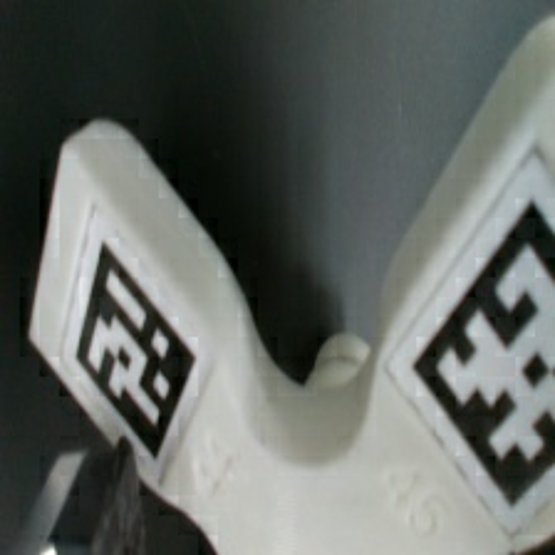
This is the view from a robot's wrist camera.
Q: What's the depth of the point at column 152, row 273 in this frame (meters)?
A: 0.07 meters
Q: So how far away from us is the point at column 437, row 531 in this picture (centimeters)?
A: 6 centimeters
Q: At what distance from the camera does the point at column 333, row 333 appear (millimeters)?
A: 111 millimeters
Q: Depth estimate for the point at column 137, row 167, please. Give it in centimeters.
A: 7 centimeters
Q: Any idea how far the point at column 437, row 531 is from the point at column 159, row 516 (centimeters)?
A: 8 centimeters
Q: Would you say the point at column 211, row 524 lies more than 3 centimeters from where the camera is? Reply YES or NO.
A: YES
